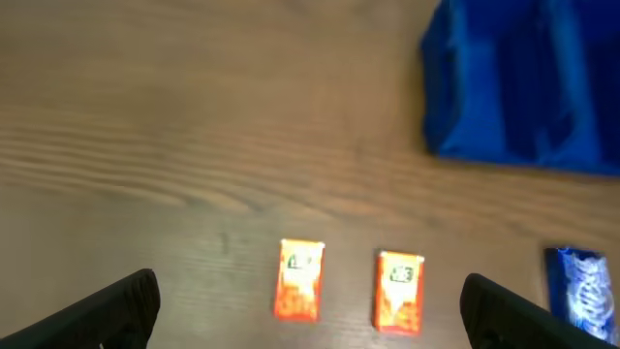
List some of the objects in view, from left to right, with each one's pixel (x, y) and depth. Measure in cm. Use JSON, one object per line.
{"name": "orange snack box", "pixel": [298, 285], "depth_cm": 25.6}
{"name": "orange snack box", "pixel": [399, 293], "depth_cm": 25.9}
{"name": "blue plastic bin", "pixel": [536, 82], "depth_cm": 28.3}
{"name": "blue snack packet", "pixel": [579, 287], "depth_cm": 25.6}

